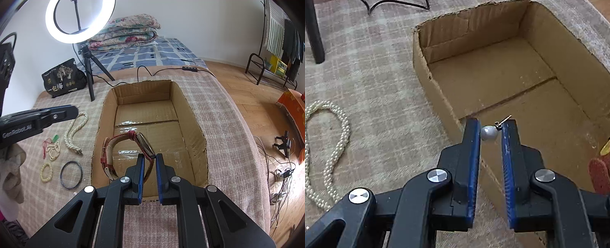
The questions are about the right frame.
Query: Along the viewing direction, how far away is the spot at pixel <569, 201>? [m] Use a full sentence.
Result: The distance from the camera to the spot at pixel <569, 201> is 0.068 meters.
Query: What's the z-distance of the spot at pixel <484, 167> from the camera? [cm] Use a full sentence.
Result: Relative to the camera, the spot at pixel <484, 167> sits at a depth of 18.2 centimeters.
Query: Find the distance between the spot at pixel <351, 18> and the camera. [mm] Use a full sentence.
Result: From where the picture was taken, the spot at pixel <351, 18> is about 307 millimeters away.
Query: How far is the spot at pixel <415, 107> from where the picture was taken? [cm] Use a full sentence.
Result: In camera coordinates, the spot at pixel <415, 107> has a depth of 26.3 centimeters.
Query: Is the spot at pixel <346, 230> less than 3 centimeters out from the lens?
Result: No.
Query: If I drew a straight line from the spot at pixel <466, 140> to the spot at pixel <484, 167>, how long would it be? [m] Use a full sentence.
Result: The spot at pixel <466, 140> and the spot at pixel <484, 167> are 0.083 meters apart.
